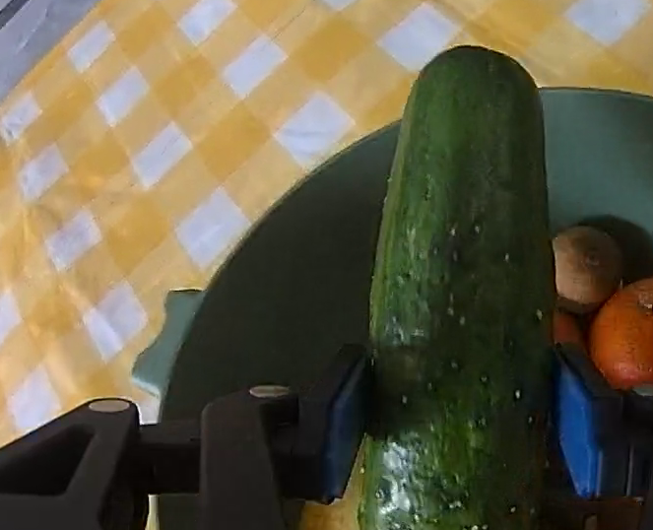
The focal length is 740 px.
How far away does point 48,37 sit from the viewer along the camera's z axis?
46.68 inches

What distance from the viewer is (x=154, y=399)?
30.2cm

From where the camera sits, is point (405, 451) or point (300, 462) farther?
point (405, 451)

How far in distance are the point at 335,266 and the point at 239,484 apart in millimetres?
144

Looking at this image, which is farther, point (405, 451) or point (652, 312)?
point (652, 312)

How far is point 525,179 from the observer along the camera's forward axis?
0.137 metres

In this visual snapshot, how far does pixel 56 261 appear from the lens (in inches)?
14.15

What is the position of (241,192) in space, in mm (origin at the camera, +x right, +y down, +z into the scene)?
(-38, -31, 324)

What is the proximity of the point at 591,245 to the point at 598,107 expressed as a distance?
48mm

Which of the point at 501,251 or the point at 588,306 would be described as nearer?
the point at 501,251

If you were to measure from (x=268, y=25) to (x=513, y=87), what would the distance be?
0.242m

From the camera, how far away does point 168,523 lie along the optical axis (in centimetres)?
18.6

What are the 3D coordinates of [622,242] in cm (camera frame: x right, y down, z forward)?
(9.4, -0.6, 22.2)

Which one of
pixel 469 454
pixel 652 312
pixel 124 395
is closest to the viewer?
pixel 469 454

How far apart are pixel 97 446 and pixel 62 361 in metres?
0.265

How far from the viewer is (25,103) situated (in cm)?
42.3

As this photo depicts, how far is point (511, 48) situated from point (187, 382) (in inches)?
7.55

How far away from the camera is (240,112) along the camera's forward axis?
34.3 centimetres

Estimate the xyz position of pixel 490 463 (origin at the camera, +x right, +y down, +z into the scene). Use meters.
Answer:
(0.028, 0.036, 0.126)

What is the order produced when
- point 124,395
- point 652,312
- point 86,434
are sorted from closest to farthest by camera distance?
point 86,434 → point 652,312 → point 124,395

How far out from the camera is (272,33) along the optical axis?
353 millimetres

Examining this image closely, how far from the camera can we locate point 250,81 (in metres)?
0.347

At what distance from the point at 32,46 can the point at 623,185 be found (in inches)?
48.23
